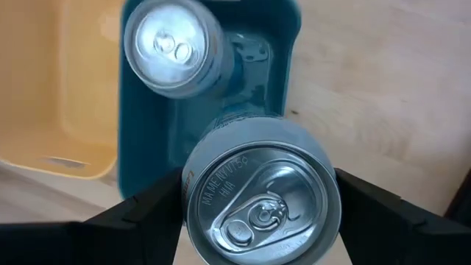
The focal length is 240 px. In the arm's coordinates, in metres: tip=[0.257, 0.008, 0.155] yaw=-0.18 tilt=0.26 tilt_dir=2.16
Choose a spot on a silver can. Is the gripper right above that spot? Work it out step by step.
Silver can: pixel (262, 208)
Spot straight below the gripper: (259, 174)
Offset right in the picture ≈ 0.004 m
Offset up in the picture ≈ -0.003 m
Picture right, in the arm's axes = (cos(yaw), sin(yaw)) = (cos(-0.18), sin(-0.18)) = (0.984, -0.179)
Picture up, in the arm's axes = (-sin(yaw), cos(yaw)) = (0.179, 0.984)
Move = offset right * picture right + offset up * picture up = 0.004 * (0.984, -0.179) + (-0.003) * (0.179, 0.984) = (0.003, -0.004) m
New position = tip + move = (0.257, 0.008) + (0.003, -0.004) = (0.260, 0.004) m
Length of the move = sqrt(0.003^2 + (-0.004)^2) = 0.005 m
Lined up (within 0.02 m)? 0.005 < 0.02, so yes
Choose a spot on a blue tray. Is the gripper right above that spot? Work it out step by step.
Blue tray: pixel (164, 124)
Spot straight below the gripper: (259, 174)
Offset right in the picture ≈ -0.110 m
Offset up in the picture ≈ 0.003 m
Picture right, in the arm's axes = (cos(yaw), sin(yaw)) = (cos(-0.18), sin(-0.18)) = (0.984, -0.179)
Picture up, in the arm's axes = (-sin(yaw), cos(yaw)) = (0.179, 0.984)
Move = offset right * picture right + offset up * picture up = -0.110 * (0.984, -0.179) + 0.003 * (0.179, 0.984) = (-0.108, 0.023) m
New position = tip + move = (0.257, 0.008) + (-0.108, 0.023) = (0.149, 0.031) m
Length of the move = sqrt((-0.108)^2 + 0.023^2) = 0.110 m
Lined up (within 0.02 m)? 0.110 >= 0.02, so no
